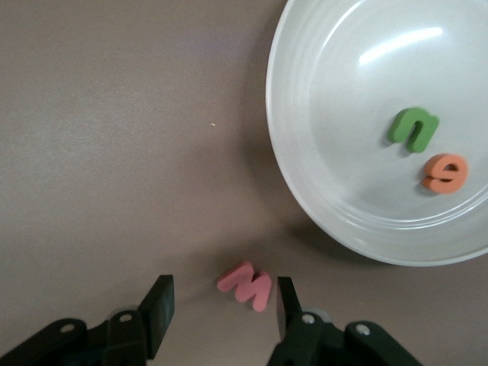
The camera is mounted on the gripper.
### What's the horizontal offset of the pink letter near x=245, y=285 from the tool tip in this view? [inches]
Right by 0.4 inches

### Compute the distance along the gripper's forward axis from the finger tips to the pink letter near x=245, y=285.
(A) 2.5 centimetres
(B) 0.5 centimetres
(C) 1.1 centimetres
A

